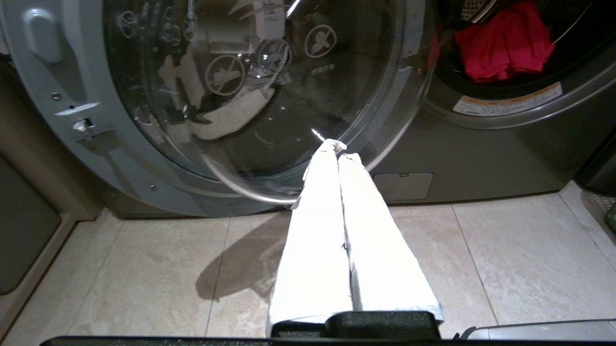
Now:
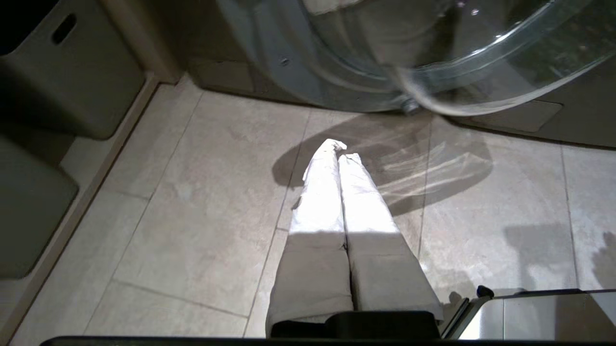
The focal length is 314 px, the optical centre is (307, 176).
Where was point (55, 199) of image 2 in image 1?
out of view
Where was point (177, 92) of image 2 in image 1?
[96, 226]
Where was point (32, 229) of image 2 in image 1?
out of view
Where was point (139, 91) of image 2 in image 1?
[53, 233]
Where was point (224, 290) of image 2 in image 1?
out of view
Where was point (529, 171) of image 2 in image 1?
[431, 233]
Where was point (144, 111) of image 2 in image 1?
[59, 253]
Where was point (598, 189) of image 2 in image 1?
[490, 236]
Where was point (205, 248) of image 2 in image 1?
out of view
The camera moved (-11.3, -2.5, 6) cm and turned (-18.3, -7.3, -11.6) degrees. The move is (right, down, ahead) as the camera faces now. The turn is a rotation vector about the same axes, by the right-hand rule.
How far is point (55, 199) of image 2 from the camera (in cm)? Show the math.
Same point in image 1: out of view, so can't triangulate
Estimated depth ≈ 70.4 cm
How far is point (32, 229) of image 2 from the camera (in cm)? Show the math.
Same point in image 1: out of view, so can't triangulate
Estimated depth ≈ 67.4 cm
